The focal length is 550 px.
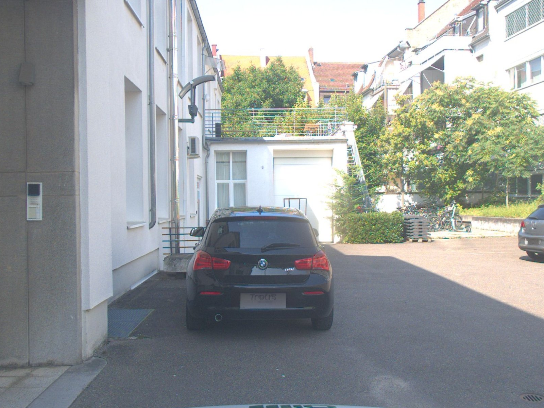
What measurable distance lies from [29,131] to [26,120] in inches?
3.9

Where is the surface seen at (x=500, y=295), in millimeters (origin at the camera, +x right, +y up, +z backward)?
(3697, -1406, -8940)

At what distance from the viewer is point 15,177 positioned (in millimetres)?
4925

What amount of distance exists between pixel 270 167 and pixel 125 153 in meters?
12.1

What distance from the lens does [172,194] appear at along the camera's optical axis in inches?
534

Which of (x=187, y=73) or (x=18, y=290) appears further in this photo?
(x=187, y=73)

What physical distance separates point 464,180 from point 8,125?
27647 millimetres

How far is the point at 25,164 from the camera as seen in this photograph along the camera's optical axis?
195 inches

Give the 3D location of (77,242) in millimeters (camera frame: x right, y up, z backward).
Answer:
(-1777, -337, -4994)

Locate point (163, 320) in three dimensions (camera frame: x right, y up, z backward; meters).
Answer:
(-1.41, -1.45, -7.12)

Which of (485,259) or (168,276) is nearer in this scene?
(168,276)

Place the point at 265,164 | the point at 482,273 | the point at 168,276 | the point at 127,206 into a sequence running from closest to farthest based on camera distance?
the point at 127,206 < the point at 168,276 < the point at 482,273 < the point at 265,164

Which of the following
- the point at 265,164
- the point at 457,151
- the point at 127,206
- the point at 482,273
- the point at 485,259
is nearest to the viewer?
the point at 127,206

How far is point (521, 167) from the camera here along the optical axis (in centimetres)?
2538

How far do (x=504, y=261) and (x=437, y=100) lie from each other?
15928 mm

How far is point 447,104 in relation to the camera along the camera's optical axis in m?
29.6

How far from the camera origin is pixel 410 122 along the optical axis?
28918 millimetres

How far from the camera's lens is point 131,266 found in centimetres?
929

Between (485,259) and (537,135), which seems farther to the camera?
(537,135)

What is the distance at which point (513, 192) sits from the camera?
29882mm

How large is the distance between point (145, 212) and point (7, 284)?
5.51 m

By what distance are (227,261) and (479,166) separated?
2489cm

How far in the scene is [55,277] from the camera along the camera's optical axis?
5007mm
